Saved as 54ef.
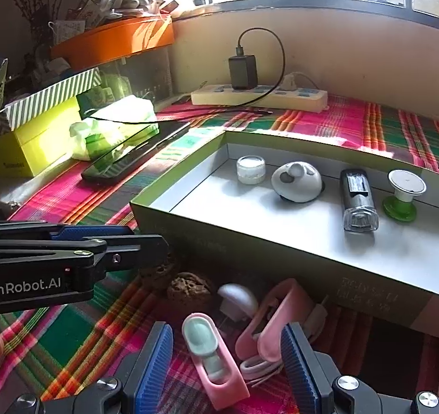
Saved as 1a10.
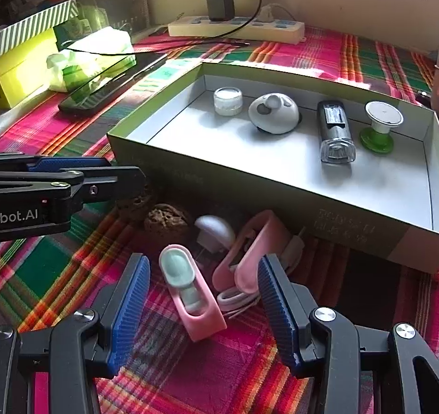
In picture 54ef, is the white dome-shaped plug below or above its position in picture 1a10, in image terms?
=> below
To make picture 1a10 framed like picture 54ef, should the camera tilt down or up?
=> up
